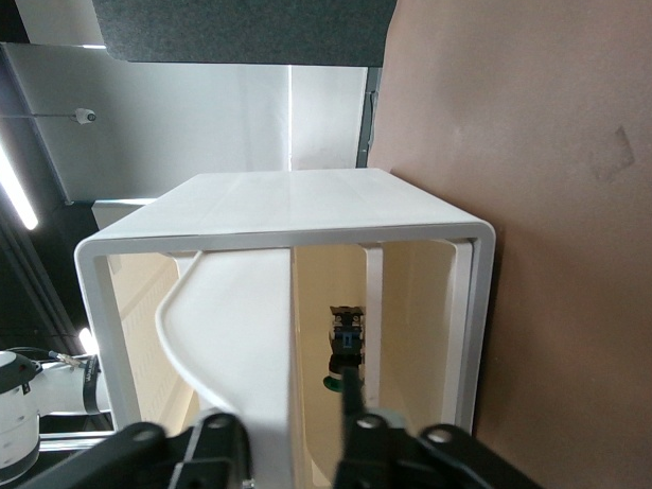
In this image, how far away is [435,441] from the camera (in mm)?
107

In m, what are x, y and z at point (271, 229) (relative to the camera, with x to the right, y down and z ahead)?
(-0.038, -0.010, 0.286)

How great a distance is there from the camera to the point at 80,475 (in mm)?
95

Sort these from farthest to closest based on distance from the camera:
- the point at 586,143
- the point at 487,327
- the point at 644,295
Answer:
the point at 487,327 > the point at 586,143 > the point at 644,295

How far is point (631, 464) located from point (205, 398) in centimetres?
19.6

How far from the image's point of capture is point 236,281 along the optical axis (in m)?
0.238

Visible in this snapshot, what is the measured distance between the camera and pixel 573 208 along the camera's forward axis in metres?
0.227

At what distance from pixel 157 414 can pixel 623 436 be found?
0.349 m

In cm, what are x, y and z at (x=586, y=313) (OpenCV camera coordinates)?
(13.9, 3.7, 21.7)

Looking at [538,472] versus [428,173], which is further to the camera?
[428,173]

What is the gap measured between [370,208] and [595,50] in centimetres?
18.1

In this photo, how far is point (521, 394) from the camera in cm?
27.9

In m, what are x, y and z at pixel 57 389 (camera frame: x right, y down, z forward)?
(-0.381, 0.206, 0.577)

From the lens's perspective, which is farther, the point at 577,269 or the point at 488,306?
the point at 488,306

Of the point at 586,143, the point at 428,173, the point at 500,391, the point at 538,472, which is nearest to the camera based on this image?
the point at 586,143

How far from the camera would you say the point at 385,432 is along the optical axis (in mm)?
114

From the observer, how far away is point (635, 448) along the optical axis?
186mm

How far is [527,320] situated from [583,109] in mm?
134

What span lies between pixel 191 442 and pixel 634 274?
19.7 centimetres

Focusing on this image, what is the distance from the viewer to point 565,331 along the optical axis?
9.17 inches

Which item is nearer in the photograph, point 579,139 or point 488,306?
point 579,139

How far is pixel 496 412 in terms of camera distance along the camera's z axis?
0.313 m

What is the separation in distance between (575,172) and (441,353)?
0.192 metres
